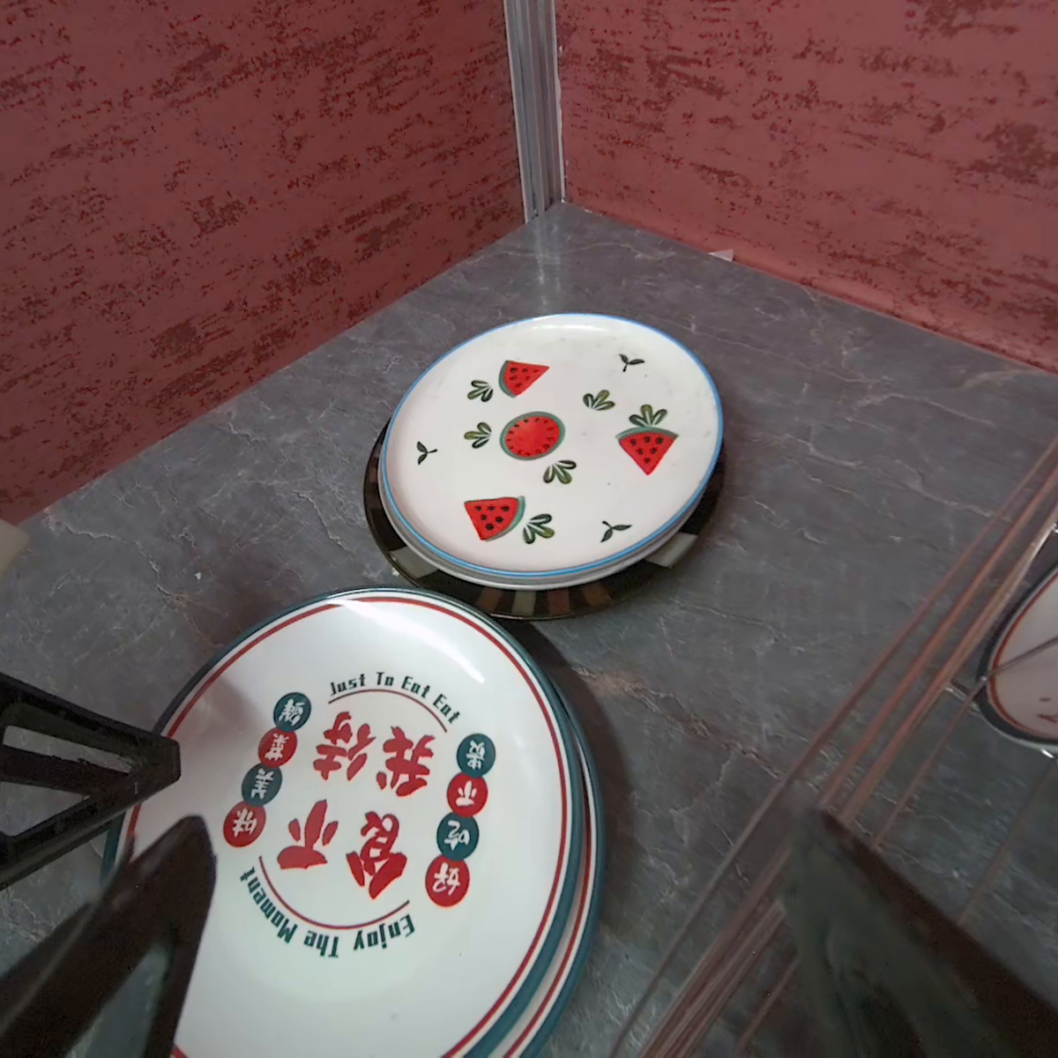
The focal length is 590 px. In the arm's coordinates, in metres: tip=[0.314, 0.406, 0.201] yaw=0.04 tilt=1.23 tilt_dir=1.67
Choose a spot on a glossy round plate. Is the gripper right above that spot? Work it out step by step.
Glossy round plate: pixel (551, 438)
Going straight down, the gripper lands at: (568, 1007)
Offset right in the picture ~ 0.013 m (measured in the arm's xy plane; from this camera angle, the point appears left of the landing spot)
Offset up in the picture ~ 0.264 m
Picture right, in the arm's axes = (cos(yaw), sin(yaw)) = (cos(0.04), sin(0.04)) = (0.999, 0.040)
Picture up, in the arm's axes = (-sin(yaw), cos(yaw)) = (-0.040, 0.999)
Move = offset right * picture right + offset up * picture up = 0.013 * (0.999, 0.040) + 0.264 * (-0.040, 0.999) = (0.002, 0.264) m
Target = tip + move = (0.314, 0.406) + (0.002, 0.264) = (0.316, 0.670) m
Distance to move = sqrt(0.002**2 + 0.264**2) = 0.264 m
Lined up (within 0.02 m)? 0.264 >= 0.02, so no
